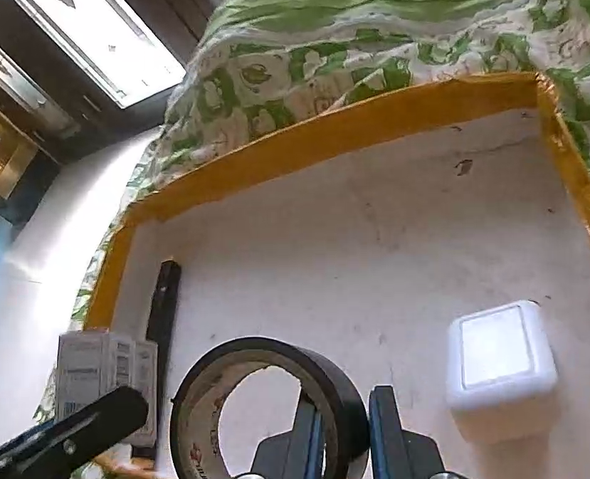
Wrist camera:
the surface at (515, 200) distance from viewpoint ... 7.7 inches.
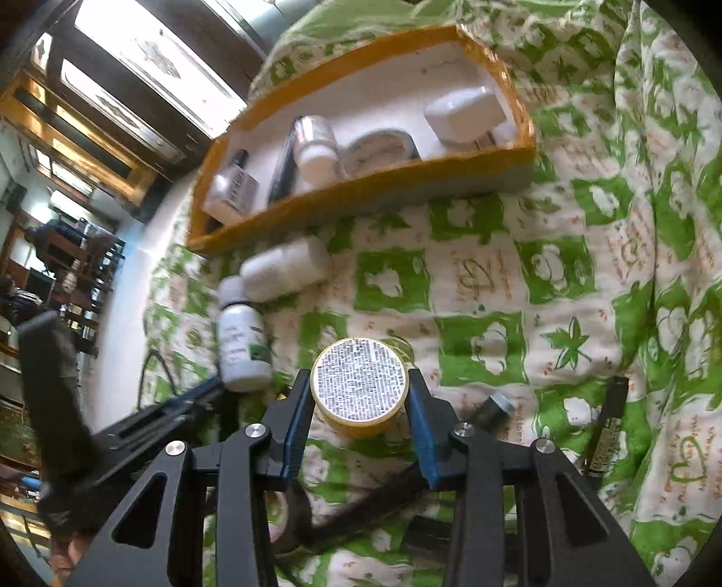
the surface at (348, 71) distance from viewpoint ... 8.5 inches.
